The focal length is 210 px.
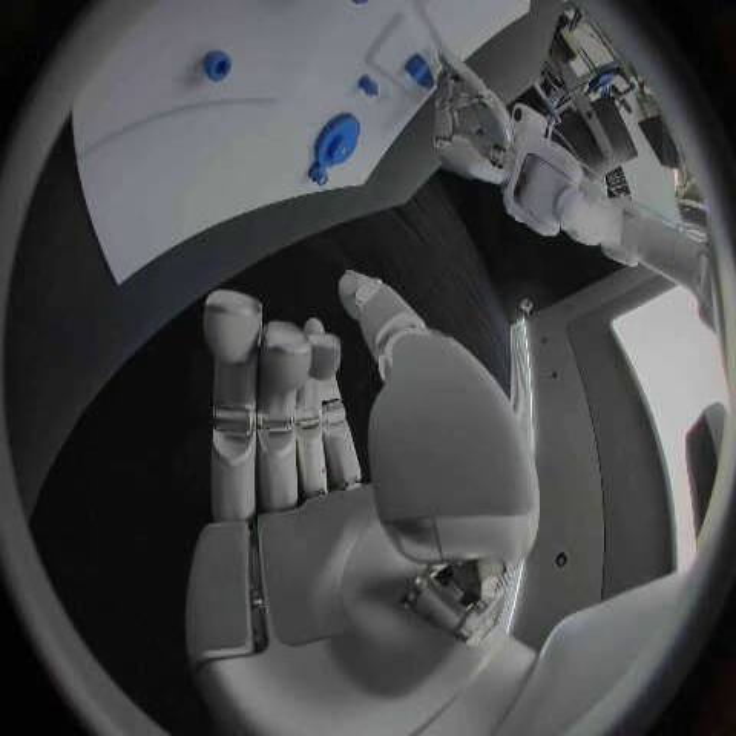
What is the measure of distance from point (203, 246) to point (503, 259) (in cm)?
317.0

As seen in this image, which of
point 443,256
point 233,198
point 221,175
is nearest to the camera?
point 221,175

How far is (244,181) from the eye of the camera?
0.146 metres

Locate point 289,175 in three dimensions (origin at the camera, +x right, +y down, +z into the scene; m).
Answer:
(-0.083, -0.174, 0.187)

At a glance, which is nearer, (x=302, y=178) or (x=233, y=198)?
(x=233, y=198)

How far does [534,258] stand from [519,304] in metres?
0.587

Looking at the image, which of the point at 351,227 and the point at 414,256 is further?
the point at 414,256

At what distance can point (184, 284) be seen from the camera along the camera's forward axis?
183 mm

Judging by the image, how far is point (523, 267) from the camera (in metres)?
2.170

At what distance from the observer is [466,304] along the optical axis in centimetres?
165.3

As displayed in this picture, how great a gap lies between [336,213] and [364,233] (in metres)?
0.652

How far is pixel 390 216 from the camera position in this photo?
3.759ft

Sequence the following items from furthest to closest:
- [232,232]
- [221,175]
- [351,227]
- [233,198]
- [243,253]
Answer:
[351,227] → [243,253] → [232,232] → [233,198] → [221,175]

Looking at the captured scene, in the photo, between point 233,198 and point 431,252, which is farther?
point 431,252

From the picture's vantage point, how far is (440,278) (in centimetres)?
141.4

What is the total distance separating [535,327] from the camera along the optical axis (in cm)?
218.4

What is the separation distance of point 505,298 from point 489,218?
932 millimetres

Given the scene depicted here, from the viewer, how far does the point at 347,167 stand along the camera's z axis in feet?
0.834

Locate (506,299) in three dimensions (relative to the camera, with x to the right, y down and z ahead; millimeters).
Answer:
(2091, -782, 2497)

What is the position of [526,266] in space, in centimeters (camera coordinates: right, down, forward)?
(222.1, -109.4, 213.6)

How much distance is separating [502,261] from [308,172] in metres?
3.046

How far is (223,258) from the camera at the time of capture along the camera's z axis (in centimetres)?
21.6

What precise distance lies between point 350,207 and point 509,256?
9.381 ft
